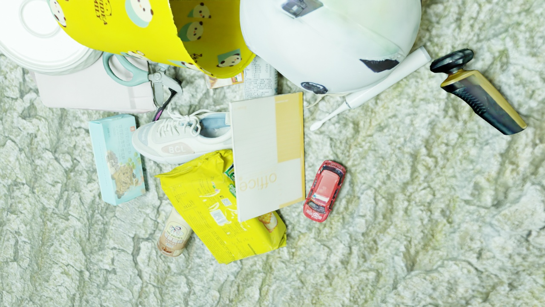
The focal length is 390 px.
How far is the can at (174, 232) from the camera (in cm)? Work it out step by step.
Opposite edges: (182, 217), (165, 255)
Actual span parallel to the image plane ≈ 8.7 cm
Span in the image = √((182 - 165)² + (255 - 217)²) = 42 px
Distance = focal length · actual span / span in the image = 390 · 8.7 / 42 = 80.8 cm
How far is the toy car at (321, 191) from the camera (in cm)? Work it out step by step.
Opposite edges: (336, 162), (312, 220)
Actual span parallel to the image plane ≈ 11.3 cm
Span in the image = √((336 - 312)² + (220 - 162)²) = 63 px
Distance = focal length · actual span / span in the image = 390 · 11.3 / 63 = 70.0 cm
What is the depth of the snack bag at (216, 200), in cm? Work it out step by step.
Opposite edges: (191, 160), (261, 254)
Actual span parallel to the image plane ≈ 21.8 cm
Span in the image = √((261 - 191)² + (254 - 160)²) = 117 px
Distance = focal length · actual span / span in the image = 390 · 21.8 / 117 = 72.7 cm
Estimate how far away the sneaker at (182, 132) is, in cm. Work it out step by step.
Opposite edges: (132, 136), (231, 136)
Actual span parallel to the image plane ≈ 18.1 cm
Span in the image = 231 - 132 = 99 px
Distance = focal length · actual span / span in the image = 390 · 18.1 / 99 = 71.3 cm
